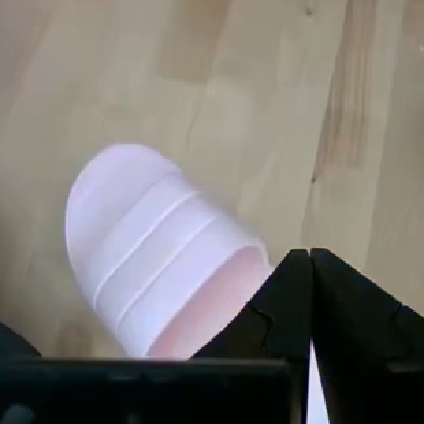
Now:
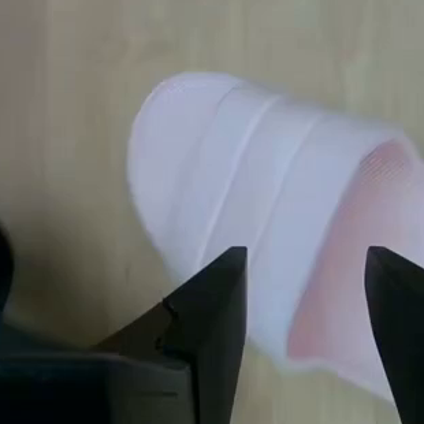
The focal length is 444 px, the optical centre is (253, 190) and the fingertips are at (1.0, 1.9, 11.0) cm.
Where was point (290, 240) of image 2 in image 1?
[174, 286]
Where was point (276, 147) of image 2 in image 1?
[187, 224]
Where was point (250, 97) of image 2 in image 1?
[180, 185]
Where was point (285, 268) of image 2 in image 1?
[165, 301]
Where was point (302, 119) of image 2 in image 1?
[209, 213]
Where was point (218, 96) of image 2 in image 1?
[158, 173]
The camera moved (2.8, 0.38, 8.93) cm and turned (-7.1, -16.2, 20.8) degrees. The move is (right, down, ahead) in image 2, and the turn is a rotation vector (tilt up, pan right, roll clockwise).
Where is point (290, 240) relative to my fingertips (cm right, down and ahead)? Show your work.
Match in image 1: (174, 286)
Lens distortion: small
Corrected for the turn = (174, 286) rotated by (7.1, 16.2, -20.8) degrees = (327, 229)
Parallax in x = 327 - 290 = 37 px
Pixels from centre = 327 - 253 = 74 px
Depth = (focal length × move right - pixels from centre × move ahead) / parallax = (444 × 2.8 - 74 × 8.93) / 37 = (1243.2 - 660.82) / 37 = 582.38 / 37 = 15.7 cm
Right of the camera = (x - centre x) × depth / focal length = (290 - 253) × 15.7 / 444 = 1.3 cm
Down from the camera = (y - centre y) × depth / focal length = (240 - 190) × 15.7 / 444 = 1.8 cm
From the fingertips = (right, down, depth) - fingertips = (1.3, 1.8, 15.7) - (1.0, 1.9, 11.0) = (0.3, -0.1, 4.7) cm
Would the fingertips close on that exact spot? no
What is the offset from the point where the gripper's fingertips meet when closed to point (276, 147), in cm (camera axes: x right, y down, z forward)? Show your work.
Match in image 1: (187, 224)
Lens distortion: small
Corrected for the turn = (187, 224) rotated by (7.1, 16.2, -20.8) degrees = (317, 168)
Parallax in x = 317 - 276 = 41 px
Pixels from centre = 317 - 253 = 64 px
Depth = (focal length × move right - pixels from centre × move ahead) / parallax = (444 × 2.8 - 64 × 8.93) / 41 = (1243.2 - 571.52) / 41 = 671.68 / 41 = 16.4 cm
Right of the camera = (x - centre x) × depth / focal length = (276 - 253) × 16.4 / 444 = 0.8 cm
Down from the camera = (y - centre y) × depth / focal length = (147 - 190) × 16.4 / 444 = -1.6 cm
From the fingertips = (right, down, depth) - fingertips = (0.8, -1.6, 16.4) - (1.0, 1.9, 11.0) = (-0.2, -3.5, 5.4) cm
Would the fingertips close on that exact spot? no
